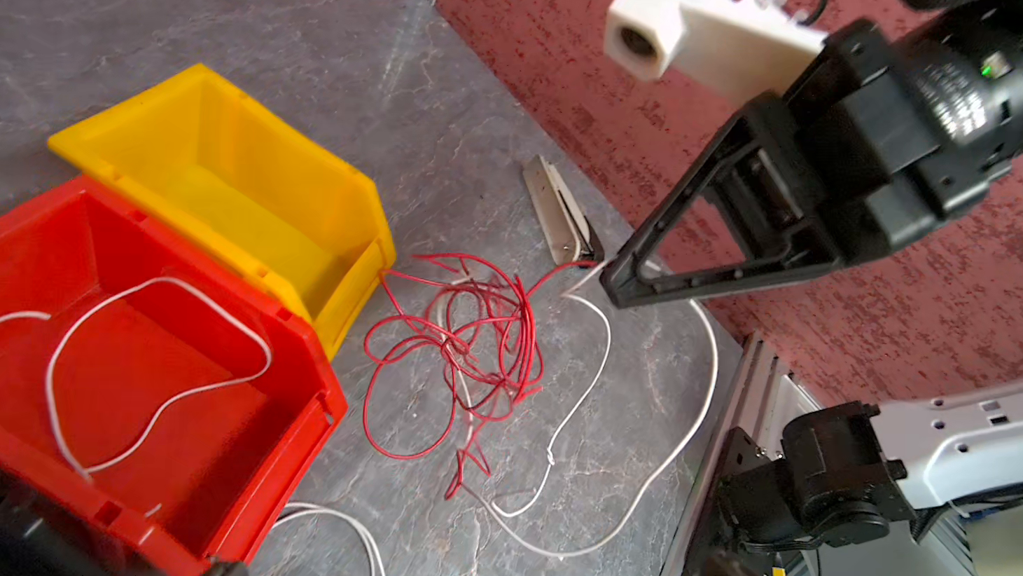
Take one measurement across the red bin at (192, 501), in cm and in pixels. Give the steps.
Physical size ≈ 12.4 cm
Edges: (6, 472), (164, 226)
Apparent size = √((164 − 6)² + (472 − 226)²) = 292 px
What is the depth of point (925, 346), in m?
0.59
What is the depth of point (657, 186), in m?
0.70
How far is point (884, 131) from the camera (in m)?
0.15
